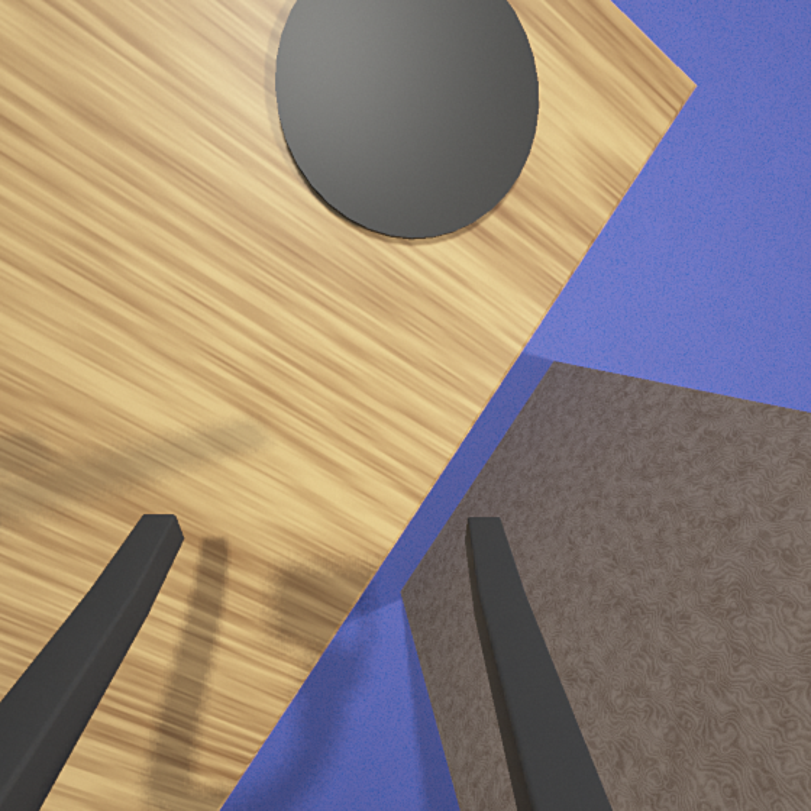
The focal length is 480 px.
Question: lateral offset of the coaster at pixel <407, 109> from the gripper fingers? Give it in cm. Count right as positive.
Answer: +2.3

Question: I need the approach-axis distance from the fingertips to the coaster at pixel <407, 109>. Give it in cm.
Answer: 10.6

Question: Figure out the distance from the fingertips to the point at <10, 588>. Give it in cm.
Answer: 13.7

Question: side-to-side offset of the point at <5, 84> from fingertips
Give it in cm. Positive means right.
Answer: -10.2

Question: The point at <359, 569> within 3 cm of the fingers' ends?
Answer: nope

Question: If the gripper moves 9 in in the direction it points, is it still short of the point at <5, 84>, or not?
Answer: nope

